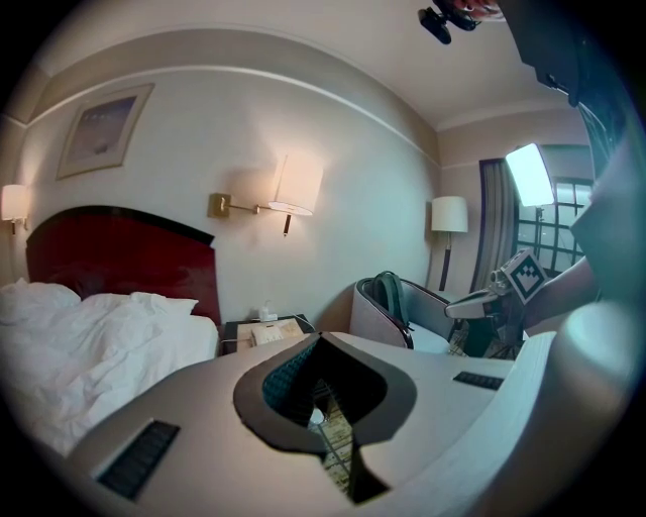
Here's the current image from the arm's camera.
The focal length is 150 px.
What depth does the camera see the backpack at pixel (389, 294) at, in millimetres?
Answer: About 1019 mm from the camera.
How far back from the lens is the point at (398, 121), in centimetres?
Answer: I'd say 123 cm.
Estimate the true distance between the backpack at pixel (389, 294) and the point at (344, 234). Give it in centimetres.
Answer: It comes to 54 cm.
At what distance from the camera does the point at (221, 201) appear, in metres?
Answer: 0.72 m, roughly.
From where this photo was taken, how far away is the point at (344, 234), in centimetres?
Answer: 111 cm, roughly.
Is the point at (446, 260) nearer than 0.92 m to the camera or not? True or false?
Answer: False
